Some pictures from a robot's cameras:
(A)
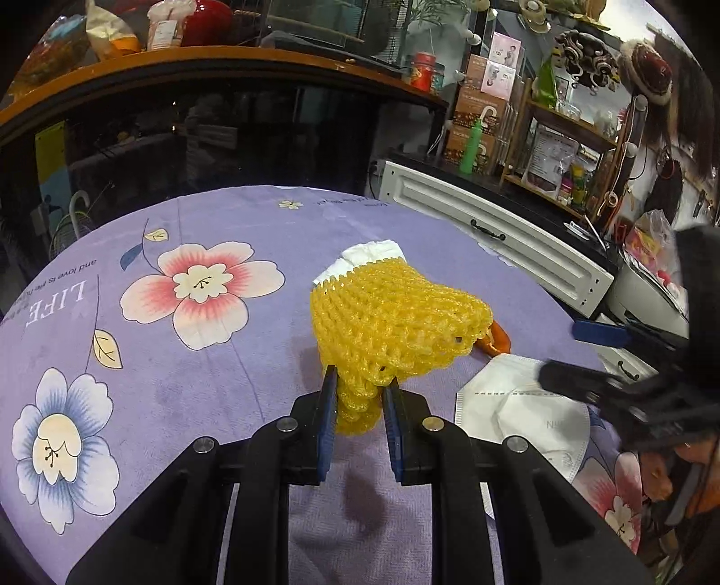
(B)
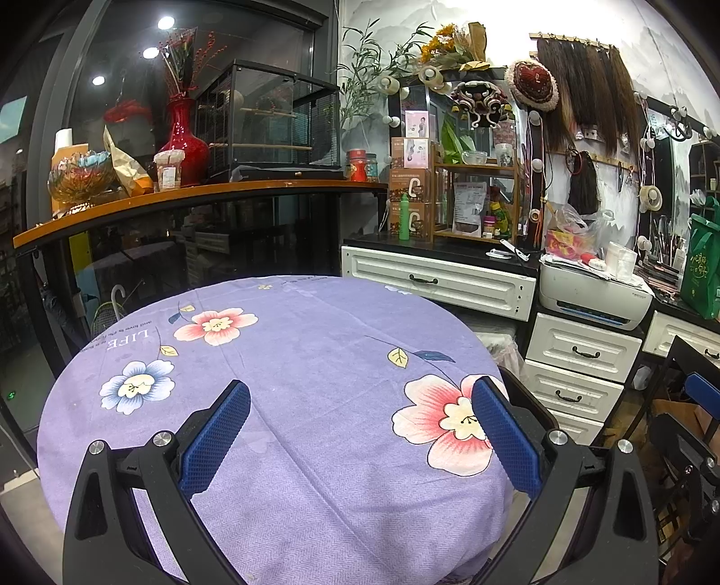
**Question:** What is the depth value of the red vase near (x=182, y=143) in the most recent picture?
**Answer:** The red vase near (x=182, y=143) in the most recent picture sits about 0.74 m away.

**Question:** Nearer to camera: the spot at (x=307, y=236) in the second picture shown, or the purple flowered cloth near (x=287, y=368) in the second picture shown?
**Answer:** The nearer one is the purple flowered cloth near (x=287, y=368) in the second picture shown.

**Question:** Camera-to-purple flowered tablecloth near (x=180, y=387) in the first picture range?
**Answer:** Roughly 0.15 m.

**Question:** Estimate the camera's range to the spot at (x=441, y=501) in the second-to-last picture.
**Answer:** The depth is 0.05 m.

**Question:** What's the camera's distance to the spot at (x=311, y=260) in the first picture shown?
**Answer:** It's about 0.29 m away.

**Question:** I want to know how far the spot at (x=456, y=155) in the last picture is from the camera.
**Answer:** 0.94 m from the camera.

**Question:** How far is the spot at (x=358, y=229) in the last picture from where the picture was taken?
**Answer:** Estimated at 1.62 m.

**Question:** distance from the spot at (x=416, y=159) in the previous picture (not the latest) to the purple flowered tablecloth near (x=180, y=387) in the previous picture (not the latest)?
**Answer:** Around 0.88 m, point to point.

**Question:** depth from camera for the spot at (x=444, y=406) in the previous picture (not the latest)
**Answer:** 0.18 m.

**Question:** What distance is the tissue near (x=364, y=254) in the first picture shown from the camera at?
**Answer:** The camera is 0.28 m from the tissue near (x=364, y=254) in the first picture shown.

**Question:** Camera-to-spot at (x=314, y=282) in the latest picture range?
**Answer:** About 0.69 m.

